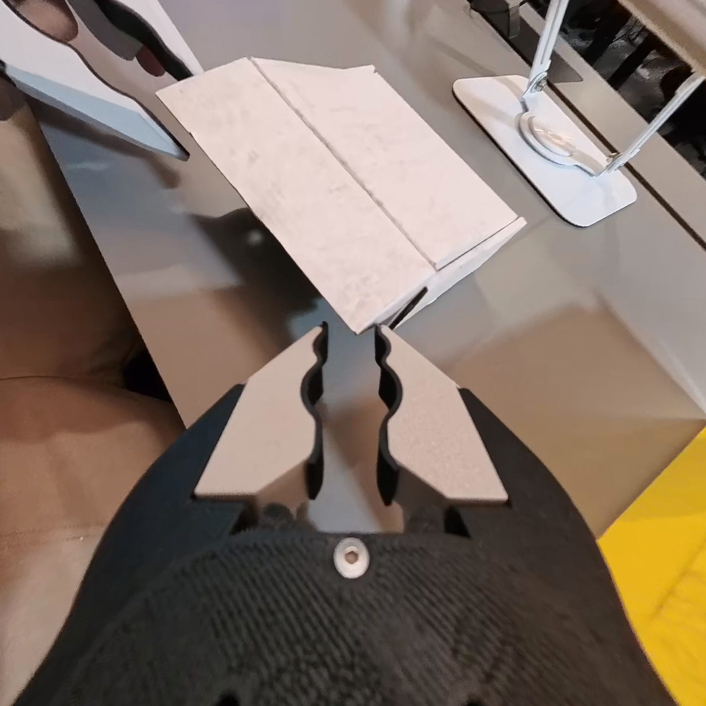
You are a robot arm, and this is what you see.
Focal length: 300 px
the spot at pixel column 171, row 480 distance from the spot at pixel column 7, row 670 (cm)	18.9
spatial distance the spot at pixel column 495, row 163 to the spot at pixel column 660, row 485 (cm)	31.5
the spot at pixel column 323, row 69 depth (from camera) (cm)	18.0
the spot at pixel column 222, row 495 vs the spot at pixel column 660, row 485 closest	spot at pixel column 222, row 495
nearest to cam (the spot at pixel column 636, row 148|the spot at pixel column 7, row 670)	spot at pixel column 7, row 670
measured distance the spot at pixel column 636, row 148 to the spot at pixel column 222, row 495 (cm)	47.7
larger camera distance the spot at pixel column 171, row 480 or the spot at pixel column 495, row 163	spot at pixel column 495, row 163
